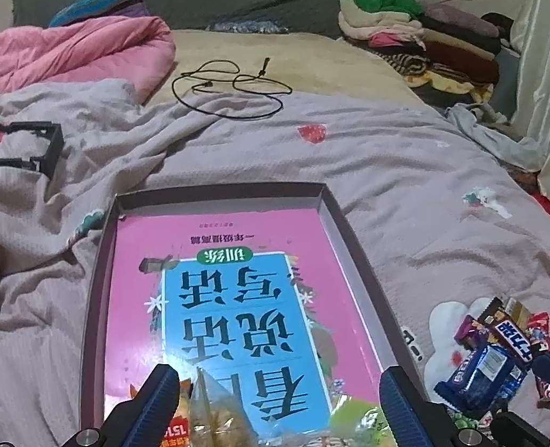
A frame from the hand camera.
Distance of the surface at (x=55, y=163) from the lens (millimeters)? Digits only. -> 341
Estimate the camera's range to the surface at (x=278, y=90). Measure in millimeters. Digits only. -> 744
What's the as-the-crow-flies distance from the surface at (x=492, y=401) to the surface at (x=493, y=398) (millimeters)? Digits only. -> 3
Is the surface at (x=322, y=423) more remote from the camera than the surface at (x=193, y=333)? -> No
